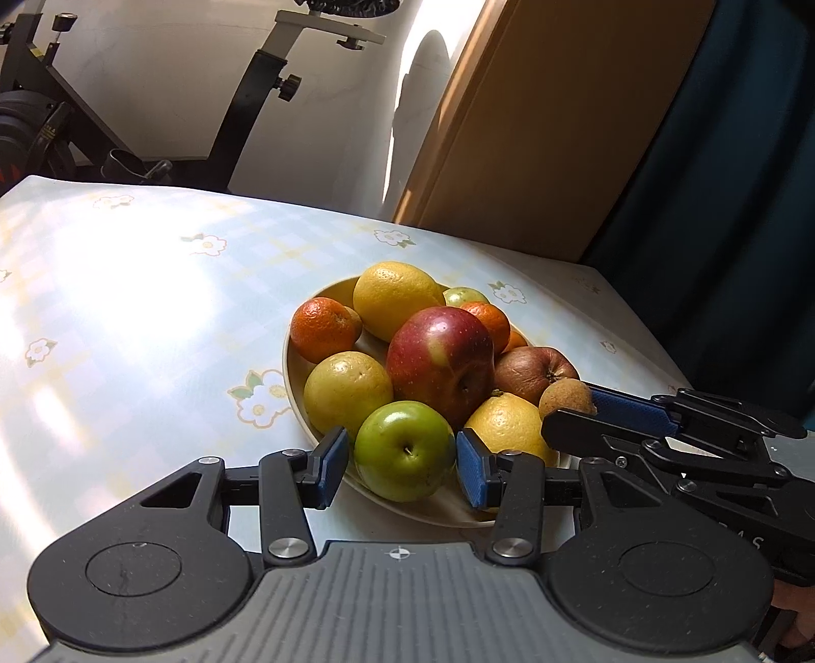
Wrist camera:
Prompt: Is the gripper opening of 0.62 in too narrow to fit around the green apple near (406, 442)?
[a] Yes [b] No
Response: [a]

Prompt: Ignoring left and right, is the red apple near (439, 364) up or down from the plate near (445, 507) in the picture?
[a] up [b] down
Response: [a]

